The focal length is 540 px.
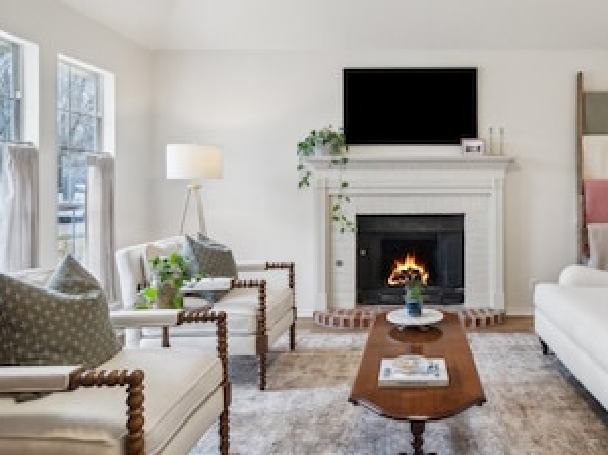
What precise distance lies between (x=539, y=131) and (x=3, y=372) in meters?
4.38

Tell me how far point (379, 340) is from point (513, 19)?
3.23 metres

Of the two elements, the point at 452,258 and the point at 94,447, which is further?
the point at 452,258

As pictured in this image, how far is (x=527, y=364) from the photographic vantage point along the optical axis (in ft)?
11.3

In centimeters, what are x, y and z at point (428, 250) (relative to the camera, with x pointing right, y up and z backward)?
(120, -21, -496)

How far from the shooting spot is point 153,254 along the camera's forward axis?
12.1ft

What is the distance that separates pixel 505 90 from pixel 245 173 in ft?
8.46

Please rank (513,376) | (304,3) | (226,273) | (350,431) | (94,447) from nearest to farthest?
(94,447) < (350,431) < (513,376) < (226,273) < (304,3)

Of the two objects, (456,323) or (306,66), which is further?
(306,66)

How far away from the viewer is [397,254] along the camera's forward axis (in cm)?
500

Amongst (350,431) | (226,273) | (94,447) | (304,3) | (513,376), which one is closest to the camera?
(94,447)

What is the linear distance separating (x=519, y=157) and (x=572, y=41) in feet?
3.86

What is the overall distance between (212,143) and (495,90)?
271 cm

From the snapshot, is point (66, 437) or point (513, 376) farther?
point (513, 376)

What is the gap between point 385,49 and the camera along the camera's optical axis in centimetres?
485

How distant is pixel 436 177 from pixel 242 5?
2268 millimetres

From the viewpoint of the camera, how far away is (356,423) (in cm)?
280

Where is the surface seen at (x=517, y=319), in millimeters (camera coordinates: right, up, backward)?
(1972, -845, -4674)

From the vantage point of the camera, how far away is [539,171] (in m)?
4.70

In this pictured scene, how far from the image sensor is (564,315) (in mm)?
3009

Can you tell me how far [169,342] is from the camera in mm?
3347

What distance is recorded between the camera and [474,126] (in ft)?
15.5

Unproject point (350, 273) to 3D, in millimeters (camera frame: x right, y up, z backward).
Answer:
(478, -409, -4992)
